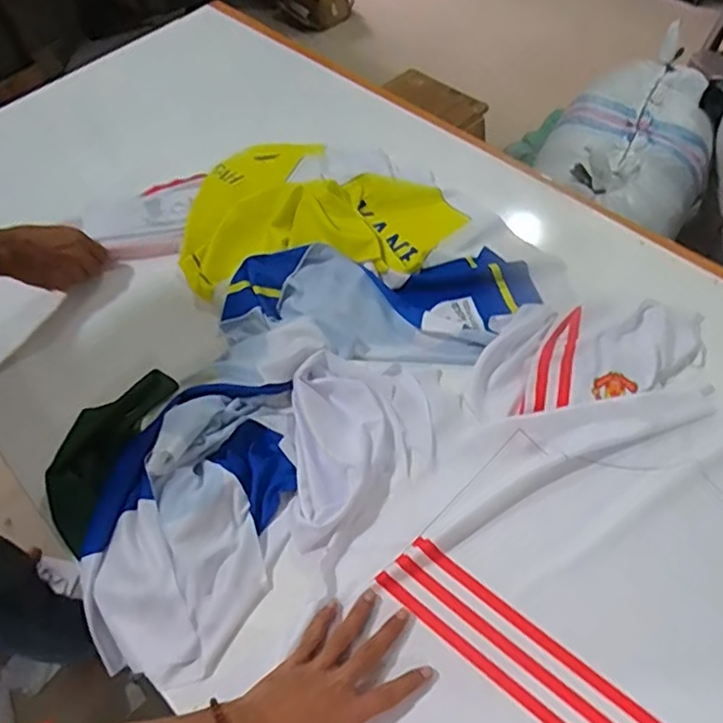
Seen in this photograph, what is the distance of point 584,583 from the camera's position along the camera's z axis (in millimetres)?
603

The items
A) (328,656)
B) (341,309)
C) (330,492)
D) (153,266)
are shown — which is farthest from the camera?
(153,266)

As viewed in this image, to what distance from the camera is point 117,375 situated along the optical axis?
0.785 meters

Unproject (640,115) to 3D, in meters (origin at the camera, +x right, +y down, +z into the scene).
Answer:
(0.522, -0.461, 1.183)

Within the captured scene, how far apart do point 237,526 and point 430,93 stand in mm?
1176

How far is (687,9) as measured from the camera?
236.7 centimetres

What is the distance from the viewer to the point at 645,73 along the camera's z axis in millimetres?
1216

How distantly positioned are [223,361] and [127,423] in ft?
0.418

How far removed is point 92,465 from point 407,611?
0.377 m

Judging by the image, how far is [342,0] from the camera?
227.9cm

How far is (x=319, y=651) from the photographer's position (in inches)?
22.22

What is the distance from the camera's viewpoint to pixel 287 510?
2.166ft

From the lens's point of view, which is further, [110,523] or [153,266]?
[153,266]

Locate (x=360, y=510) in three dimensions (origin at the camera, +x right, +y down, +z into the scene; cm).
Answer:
(-0.1, 15.2, 64.5)

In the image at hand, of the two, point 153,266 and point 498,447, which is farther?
point 153,266

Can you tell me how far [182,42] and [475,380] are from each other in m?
0.847

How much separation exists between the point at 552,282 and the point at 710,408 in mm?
226

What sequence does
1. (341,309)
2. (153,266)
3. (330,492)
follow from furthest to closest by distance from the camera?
1. (153,266)
2. (341,309)
3. (330,492)

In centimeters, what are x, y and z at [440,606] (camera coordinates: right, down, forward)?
(7.5, 23.3, 60.0)

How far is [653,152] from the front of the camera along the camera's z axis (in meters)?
1.132

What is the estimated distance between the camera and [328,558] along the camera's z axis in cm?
62.5

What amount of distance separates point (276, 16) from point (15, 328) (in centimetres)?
203.9

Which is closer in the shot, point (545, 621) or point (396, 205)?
point (545, 621)
